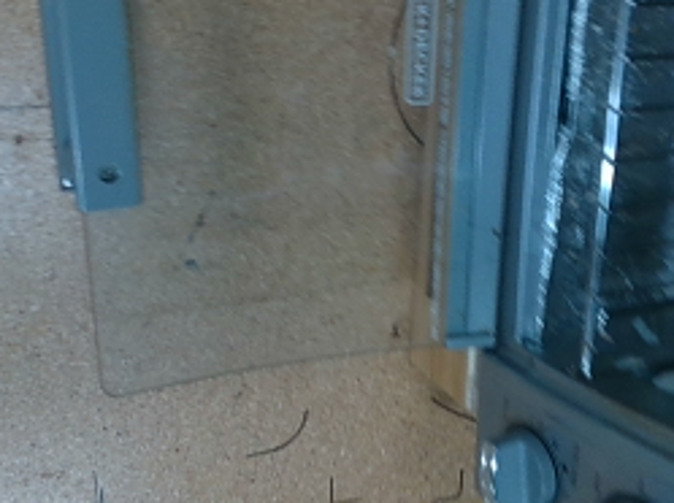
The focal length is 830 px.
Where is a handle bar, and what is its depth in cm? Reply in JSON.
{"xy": [87, 63], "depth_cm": 29.0}
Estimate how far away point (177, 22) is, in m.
0.357
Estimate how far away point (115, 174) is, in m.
0.305
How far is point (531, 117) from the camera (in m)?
0.338
